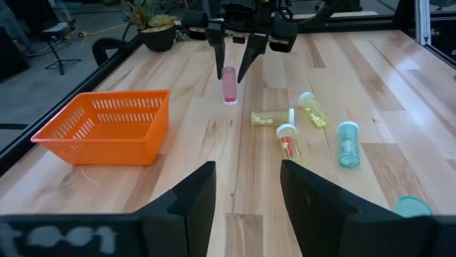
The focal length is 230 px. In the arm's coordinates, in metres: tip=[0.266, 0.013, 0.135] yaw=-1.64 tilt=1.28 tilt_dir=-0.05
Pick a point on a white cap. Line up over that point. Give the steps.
White cap: at (286, 126)
Going straight down, the gripper lands: below the picture
Error right in the picture ~ 0.059 m
Error up in the picture ~ 0.177 m
Picture right, in the arm's axes = (cos(yaw), sin(yaw)) = (cos(-1.64), sin(-1.64)) = (-0.069, -0.998)
Picture up, in the arm's axes = (-sin(yaw), cos(yaw)) = (0.998, -0.069)
Move = error right * picture right + error up * picture up = 0.059 * (-0.069, -0.998) + 0.177 * (0.998, -0.069) = (0.173, -0.071) m
Goal = tip + move = (0.266, 0.013) + (0.173, -0.071) = (0.439, -0.058) m
Length of the move = sqrt(0.173**2 + (-0.071)**2) = 0.187 m
Lined up to begin with (within 0.02 m)? 0.187 >= 0.02, so no
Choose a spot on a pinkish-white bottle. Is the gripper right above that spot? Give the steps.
Pinkish-white bottle: at (229, 72)
Going straight down, the gripper lands: below the picture
Error right in the picture ~ -0.016 m
Error up in the picture ~ 0.291 m
Picture right, in the arm's axes = (cos(yaw), sin(yaw)) = (cos(-1.64), sin(-1.64)) = (-0.069, -0.998)
Picture up, in the arm's axes = (-sin(yaw), cos(yaw)) = (0.998, -0.069)
Move = error right * picture right + error up * picture up = -0.016 * (-0.069, -0.998) + 0.291 * (0.998, -0.069) = (0.292, -0.004) m
Goal = tip + move = (0.266, 0.013) + (0.292, -0.004) = (0.558, 0.009) m
Length of the move = sqrt(0.292**2 + (-0.004)**2) = 0.292 m
Lined up (within 0.02 m)? 0.292 >= 0.02, so no
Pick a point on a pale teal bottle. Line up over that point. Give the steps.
Pale teal bottle: at (349, 128)
Going straight down, the gripper lands: below the picture
Error right in the picture ~ 0.141 m
Error up in the picture ~ 0.169 m
Picture right, in the arm's axes = (cos(yaw), sin(yaw)) = (cos(-1.64), sin(-1.64)) = (-0.069, -0.998)
Picture up, in the arm's axes = (-sin(yaw), cos(yaw)) = (0.998, -0.069)
Move = error right * picture right + error up * picture up = 0.141 * (-0.069, -0.998) + 0.169 * (0.998, -0.069) = (0.159, -0.152) m
Goal = tip + move = (0.266, 0.013) + (0.159, -0.152) = (0.425, -0.139) m
Length of the move = sqrt(0.159**2 + (-0.152)**2) = 0.220 m
Lined up to begin with (within 0.02 m)? 0.220 >= 0.02, so no
